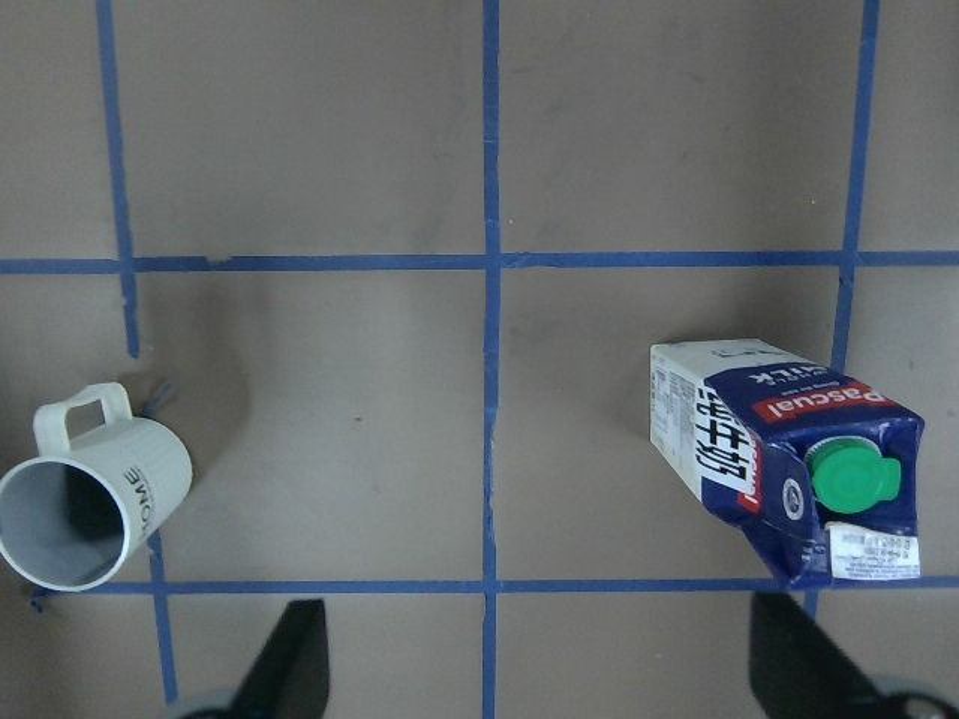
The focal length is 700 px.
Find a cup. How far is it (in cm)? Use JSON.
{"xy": [87, 501], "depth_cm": 47.5}
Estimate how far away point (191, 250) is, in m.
0.464
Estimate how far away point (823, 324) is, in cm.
47.3
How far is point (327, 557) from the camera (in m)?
0.511
